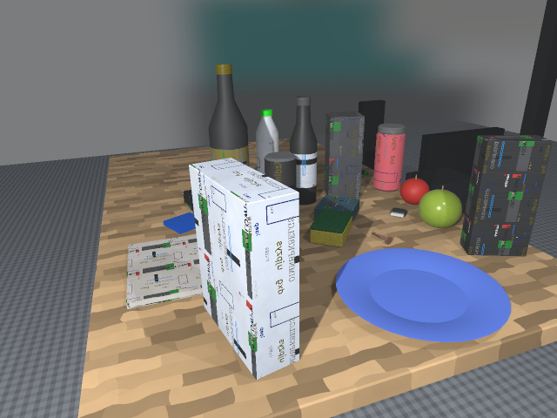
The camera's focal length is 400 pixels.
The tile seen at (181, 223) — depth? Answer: ~797 mm.
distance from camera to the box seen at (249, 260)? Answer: ~376 mm.
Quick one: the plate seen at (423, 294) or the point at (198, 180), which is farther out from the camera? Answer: The plate seen at (423, 294).
